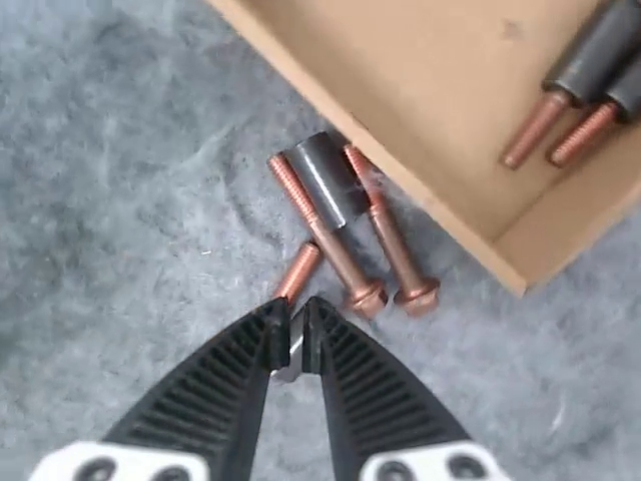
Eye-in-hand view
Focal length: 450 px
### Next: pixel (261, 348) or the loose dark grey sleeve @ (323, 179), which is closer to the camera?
pixel (261, 348)

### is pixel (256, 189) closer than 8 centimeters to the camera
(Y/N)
N

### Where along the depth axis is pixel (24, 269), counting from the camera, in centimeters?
~19.8 centimeters

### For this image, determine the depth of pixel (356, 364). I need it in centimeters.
~10.5 centimeters

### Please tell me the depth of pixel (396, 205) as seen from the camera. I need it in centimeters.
~19.1 centimeters

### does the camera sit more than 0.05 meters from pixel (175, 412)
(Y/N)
Y

